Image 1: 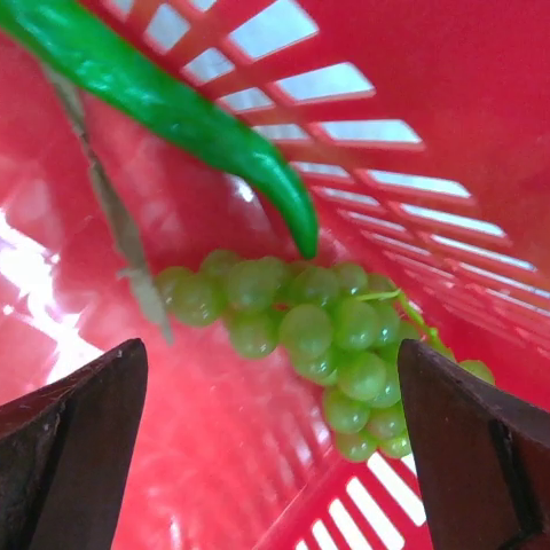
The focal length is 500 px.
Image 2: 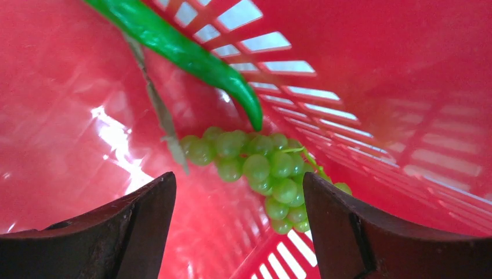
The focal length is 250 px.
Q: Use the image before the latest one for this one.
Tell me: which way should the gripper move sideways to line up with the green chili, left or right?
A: left
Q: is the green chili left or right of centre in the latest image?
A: left
